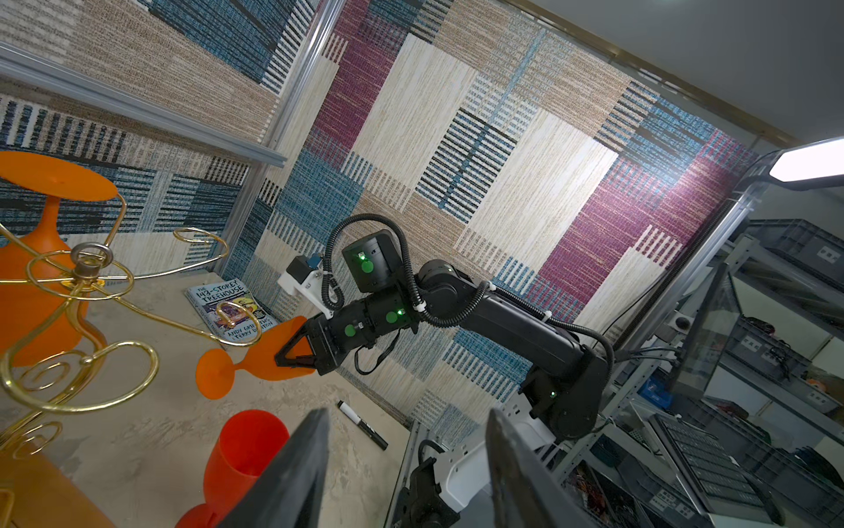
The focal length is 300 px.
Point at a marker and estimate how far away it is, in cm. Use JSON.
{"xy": [350, 413], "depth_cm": 68.8}
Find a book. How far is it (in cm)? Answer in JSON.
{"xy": [206, 295], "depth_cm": 72.7}
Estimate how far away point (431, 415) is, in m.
0.814
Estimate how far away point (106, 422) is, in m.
0.429
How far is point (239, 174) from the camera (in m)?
0.816
